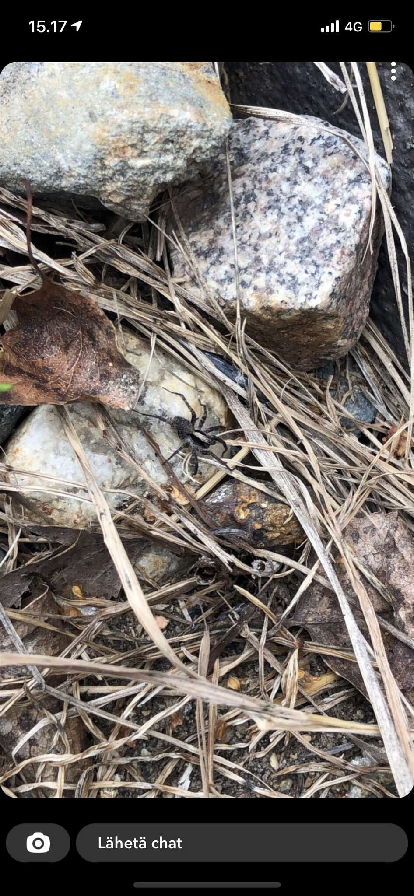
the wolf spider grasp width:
2 centimetres
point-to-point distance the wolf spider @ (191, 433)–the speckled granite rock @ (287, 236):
6 centimetres
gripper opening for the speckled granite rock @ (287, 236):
6 centimetres
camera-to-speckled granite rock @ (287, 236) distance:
21 centimetres
